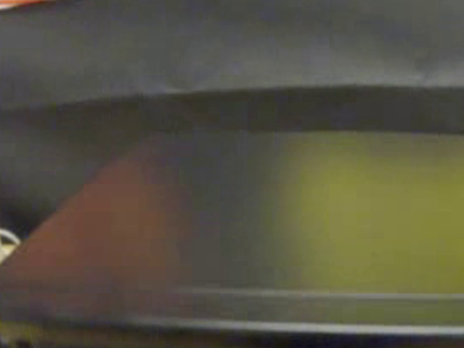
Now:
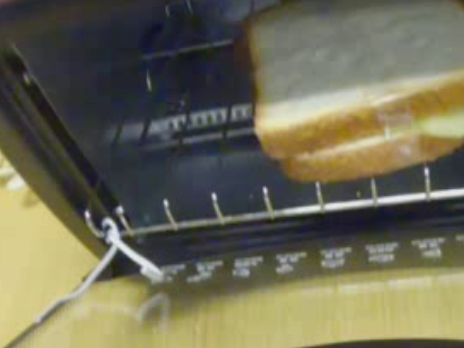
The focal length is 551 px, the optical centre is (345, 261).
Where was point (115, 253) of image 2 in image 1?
out of view
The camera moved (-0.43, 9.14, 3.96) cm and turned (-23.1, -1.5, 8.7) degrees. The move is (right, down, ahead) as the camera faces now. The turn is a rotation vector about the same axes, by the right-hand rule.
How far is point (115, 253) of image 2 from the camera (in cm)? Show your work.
In image 1: out of view, so can't triangulate
Depth by eye ≈ 25.5 cm
